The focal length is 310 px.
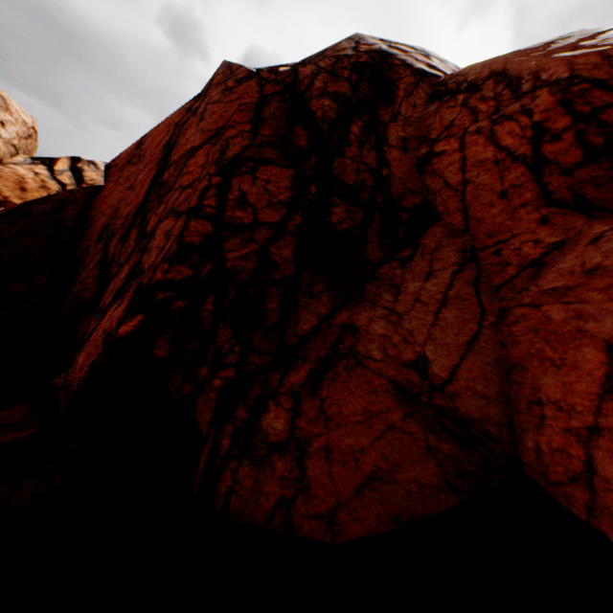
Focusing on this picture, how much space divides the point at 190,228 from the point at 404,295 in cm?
394

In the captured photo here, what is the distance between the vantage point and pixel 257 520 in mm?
3602

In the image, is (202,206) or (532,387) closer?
(532,387)

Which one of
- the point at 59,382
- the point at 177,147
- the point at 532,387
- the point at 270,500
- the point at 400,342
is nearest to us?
the point at 270,500

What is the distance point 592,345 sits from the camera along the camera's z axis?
3531 millimetres

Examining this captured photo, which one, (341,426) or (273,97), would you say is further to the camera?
(273,97)

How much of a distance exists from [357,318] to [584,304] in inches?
118

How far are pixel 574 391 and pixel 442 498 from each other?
195cm

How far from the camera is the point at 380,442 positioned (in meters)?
3.98

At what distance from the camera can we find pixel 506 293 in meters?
4.96

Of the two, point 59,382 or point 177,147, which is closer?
point 59,382

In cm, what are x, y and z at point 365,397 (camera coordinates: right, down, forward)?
(86, 132, 447)

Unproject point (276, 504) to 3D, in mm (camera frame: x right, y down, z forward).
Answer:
(-357, 2338, 3623)

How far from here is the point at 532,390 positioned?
400 centimetres

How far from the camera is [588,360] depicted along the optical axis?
11.5 feet

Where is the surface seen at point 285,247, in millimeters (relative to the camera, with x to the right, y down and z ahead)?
(-373, -1068, 5555)

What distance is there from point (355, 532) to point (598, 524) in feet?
7.51

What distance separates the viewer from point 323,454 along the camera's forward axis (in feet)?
12.8

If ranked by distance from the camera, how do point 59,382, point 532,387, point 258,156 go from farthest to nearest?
point 258,156
point 59,382
point 532,387

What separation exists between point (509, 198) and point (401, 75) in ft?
15.8

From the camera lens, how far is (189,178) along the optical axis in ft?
22.1

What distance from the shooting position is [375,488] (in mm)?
3600

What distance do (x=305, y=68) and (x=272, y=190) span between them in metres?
3.99
